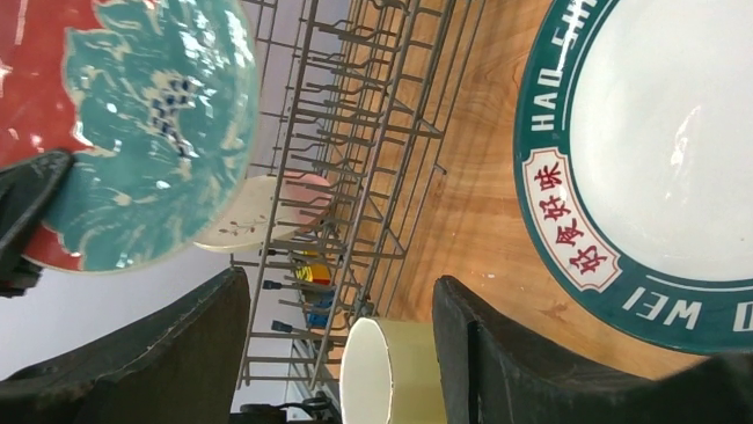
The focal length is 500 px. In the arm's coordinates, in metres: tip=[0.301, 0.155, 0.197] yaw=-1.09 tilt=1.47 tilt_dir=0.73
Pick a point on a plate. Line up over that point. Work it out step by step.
Plate: at (88, 60)
Going straight down, the gripper lands at: (667, 317)
Gap right in the picture ≈ -0.142 m
Gap up in the picture ≈ 0.168 m
Picture right, in the arm's axes = (cos(yaw), sin(yaw)) = (cos(-1.09), sin(-1.09)) = (0.462, -0.887)
Picture up, in the arm's axes = (-sin(yaw), cos(yaw)) = (0.887, 0.462)
Move = gap right × picture right + gap up × picture up = -0.142 × (0.462, -0.887) + 0.168 × (0.887, 0.462) = (0.083, 0.204) m
Target = tip + move = (0.301, 0.155) + (0.083, 0.204) = (0.384, 0.359) m
Length of the move = √(0.083² + 0.204²) = 0.220 m
Lined up already (within 0.02 m)? 0.220 ≥ 0.02, so no
